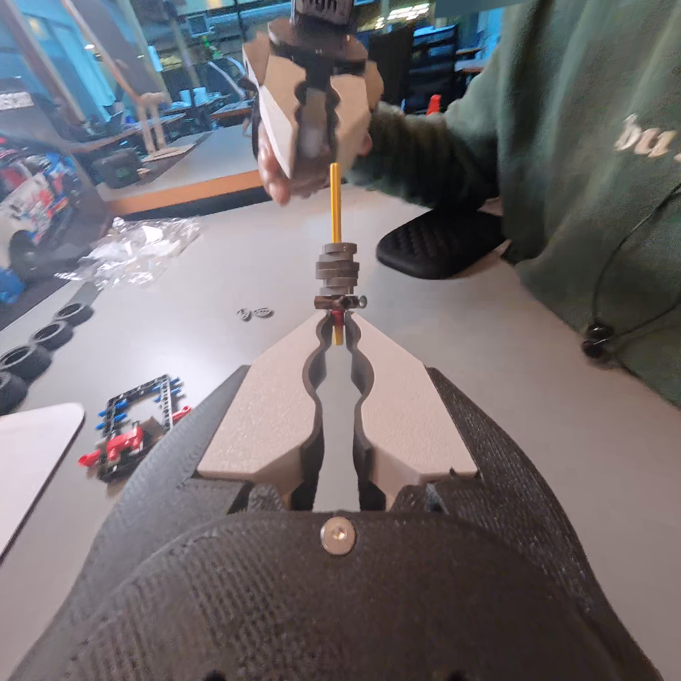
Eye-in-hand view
Q: distance between the spot at (x=4, y=477) and the spot at (x=422, y=16)? In cm, please. Just the number.
737.5

Depth reading at the spot at (x=433, y=353)? In cm, please. Just the number.
26.2

In terms of distance to the camera, which is greater: the spot at (x=483, y=461) or the spot at (x=422, y=16)?
spot at (x=422, y=16)

How far is the spot at (x=575, y=182) from me, looking through this camera? In cm, please. Just the number.
23.1

Tell me how far into the scene the spot at (x=613, y=36) sits, measured from the camera. In cm, please. Just the number.
18.9

Say the depth of the spot at (x=4, y=477). In cm, please. Just the number.
23.0

